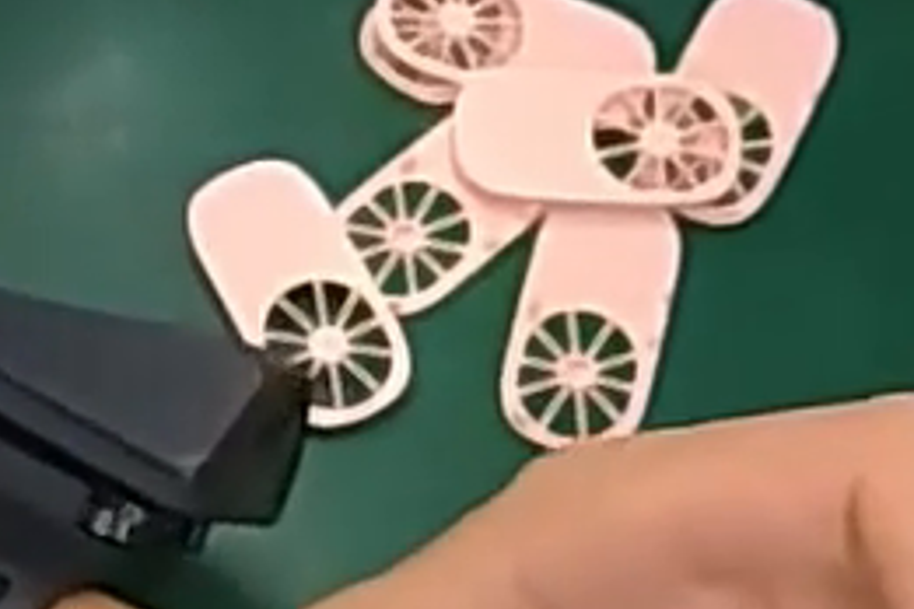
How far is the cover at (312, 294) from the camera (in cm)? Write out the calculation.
Edge pixels: (227, 169), (375, 418)
Physical size ≈ 5.7 cm
Size in pixels = √((375 - 227)² + (418 - 169)²) = 290 px
Focal length ≈ 2150 px
Depth = focal length × physical size / size in pixels = 2150 × 5.7 / 290 = 42.3 cm
